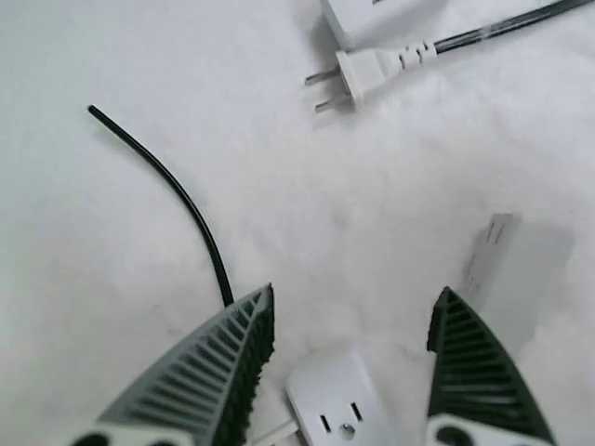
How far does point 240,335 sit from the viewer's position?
106 mm

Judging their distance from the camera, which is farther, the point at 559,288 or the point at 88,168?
the point at 88,168

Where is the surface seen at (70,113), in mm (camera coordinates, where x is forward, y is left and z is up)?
(173, 88, 42)

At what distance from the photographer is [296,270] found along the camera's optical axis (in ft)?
0.523

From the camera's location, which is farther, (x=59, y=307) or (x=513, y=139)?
(x=59, y=307)

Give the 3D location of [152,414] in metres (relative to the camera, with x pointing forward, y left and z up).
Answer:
(0.082, 0.026, -0.038)

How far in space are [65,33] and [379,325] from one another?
6.71 inches

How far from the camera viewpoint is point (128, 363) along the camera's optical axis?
0.551 ft

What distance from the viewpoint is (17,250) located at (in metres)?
0.175

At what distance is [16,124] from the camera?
0.176m

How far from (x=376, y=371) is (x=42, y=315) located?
135 mm

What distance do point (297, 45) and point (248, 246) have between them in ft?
0.258

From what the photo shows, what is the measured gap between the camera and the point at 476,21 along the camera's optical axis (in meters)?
0.154

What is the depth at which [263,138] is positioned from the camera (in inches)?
6.42

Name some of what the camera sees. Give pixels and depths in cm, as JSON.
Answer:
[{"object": "white socket", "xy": [334, 409], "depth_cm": 15.6}, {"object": "matte white tabletop", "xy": [112, 56], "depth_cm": 17.0}]

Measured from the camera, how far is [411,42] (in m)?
0.156

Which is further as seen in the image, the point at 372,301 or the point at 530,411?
the point at 372,301

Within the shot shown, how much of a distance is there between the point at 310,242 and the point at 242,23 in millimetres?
89
